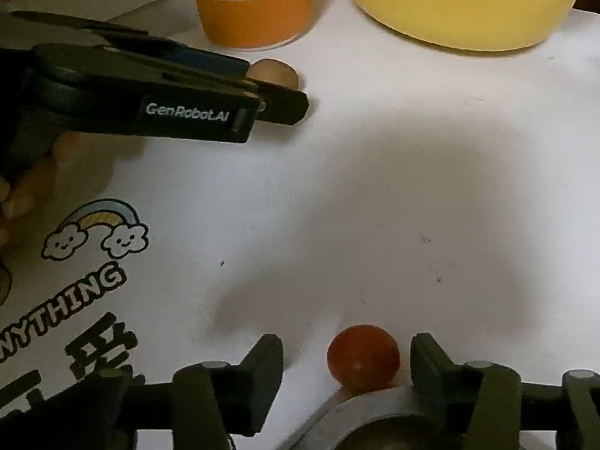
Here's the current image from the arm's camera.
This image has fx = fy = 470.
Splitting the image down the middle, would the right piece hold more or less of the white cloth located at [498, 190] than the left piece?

More

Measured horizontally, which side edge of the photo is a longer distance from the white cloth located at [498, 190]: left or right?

Left

